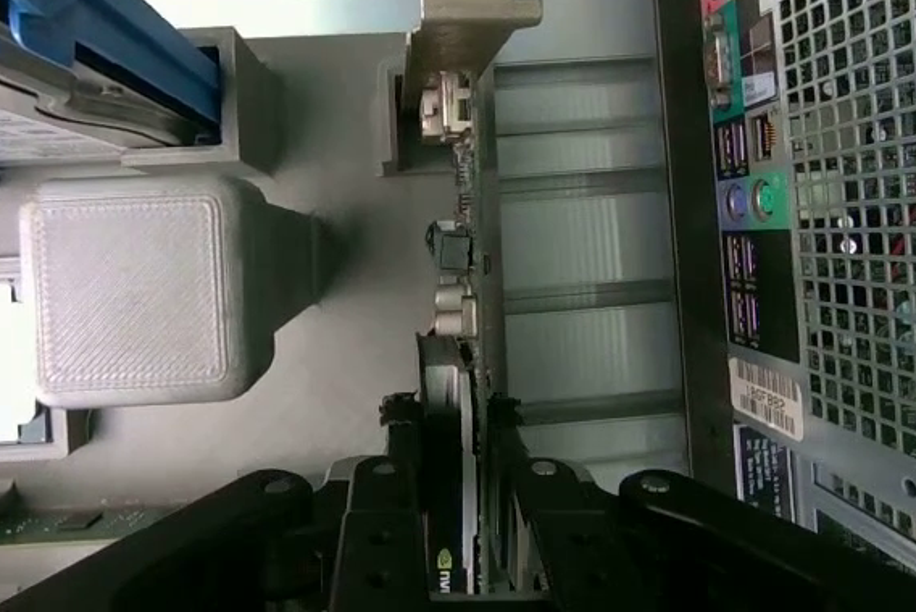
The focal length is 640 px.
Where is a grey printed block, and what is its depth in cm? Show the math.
Location: (128, 289)
Endpoints: (170, 176), (179, 402)
Size in pixels = sqrt((179 - 170)^2 + (402 - 176)^2) = 226 px
Physical size ≈ 2.8 cm
Depth = focal length * physical size / size in pixels = 640 * 2.8 / 226 = 7.9 cm
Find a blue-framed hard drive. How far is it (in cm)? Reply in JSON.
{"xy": [5, 31], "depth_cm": 8.9}
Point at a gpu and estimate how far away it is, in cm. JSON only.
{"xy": [458, 241], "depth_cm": 15.1}
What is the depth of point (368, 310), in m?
0.218
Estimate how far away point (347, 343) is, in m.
0.218
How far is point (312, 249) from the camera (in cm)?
20.3
